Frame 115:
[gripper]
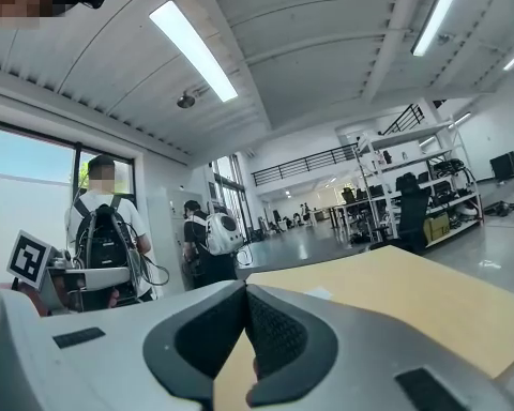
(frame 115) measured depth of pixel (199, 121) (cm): 226
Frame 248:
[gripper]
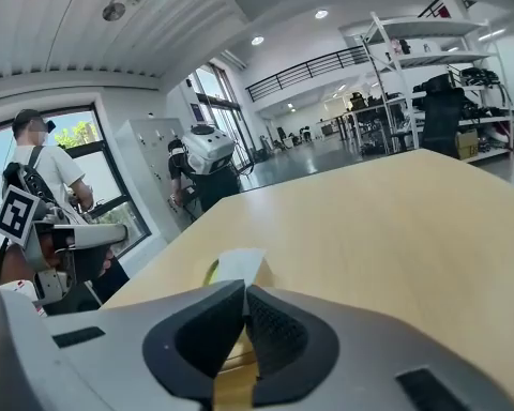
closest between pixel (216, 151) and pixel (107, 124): pixel (216, 151)
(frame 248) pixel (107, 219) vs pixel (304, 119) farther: pixel (304, 119)
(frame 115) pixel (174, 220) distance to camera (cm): 199
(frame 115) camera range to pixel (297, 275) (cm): 93
